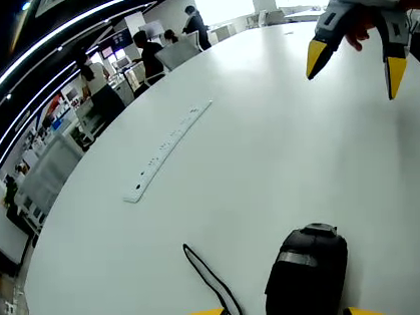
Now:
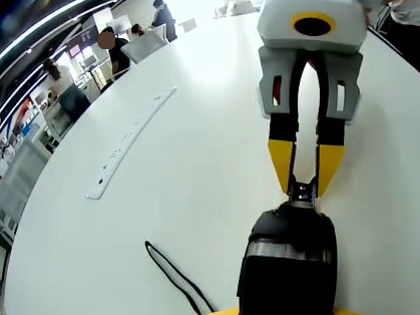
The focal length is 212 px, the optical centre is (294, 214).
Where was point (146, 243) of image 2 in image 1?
[184, 245]
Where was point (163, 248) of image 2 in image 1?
[199, 250]
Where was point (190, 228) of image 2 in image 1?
[225, 234]
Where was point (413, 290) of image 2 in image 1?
out of view
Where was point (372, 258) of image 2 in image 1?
[389, 269]
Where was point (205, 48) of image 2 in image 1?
[239, 61]
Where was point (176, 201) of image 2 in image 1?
[213, 208]
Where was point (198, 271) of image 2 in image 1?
[230, 272]
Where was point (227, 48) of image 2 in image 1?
[259, 62]
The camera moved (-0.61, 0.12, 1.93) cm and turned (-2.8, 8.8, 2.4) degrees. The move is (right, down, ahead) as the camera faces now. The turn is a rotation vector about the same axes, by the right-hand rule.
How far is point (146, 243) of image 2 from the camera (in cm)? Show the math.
Same point in image 1: (184, 245)
Lens distortion: too large to triangulate
Estimated depth: about 17.8 cm
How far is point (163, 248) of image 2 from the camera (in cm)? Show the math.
Same point in image 1: (199, 250)
Lens distortion: too large to triangulate
Estimated depth: about 17.9 cm
